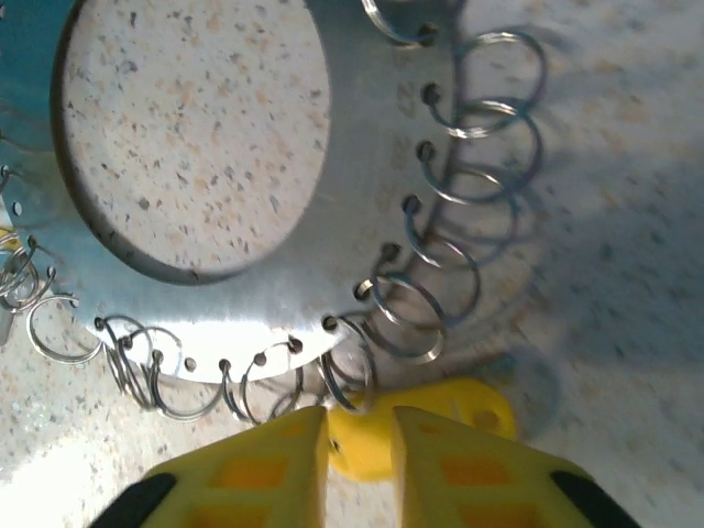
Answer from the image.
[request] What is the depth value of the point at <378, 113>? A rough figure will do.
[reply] 0.10 m
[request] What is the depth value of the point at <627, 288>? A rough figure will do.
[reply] 0.09 m
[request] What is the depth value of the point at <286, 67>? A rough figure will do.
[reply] 0.10 m
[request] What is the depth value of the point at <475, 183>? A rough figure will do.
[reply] 0.09 m
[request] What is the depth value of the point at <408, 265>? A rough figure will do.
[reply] 0.10 m
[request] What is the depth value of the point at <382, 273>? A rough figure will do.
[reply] 0.10 m
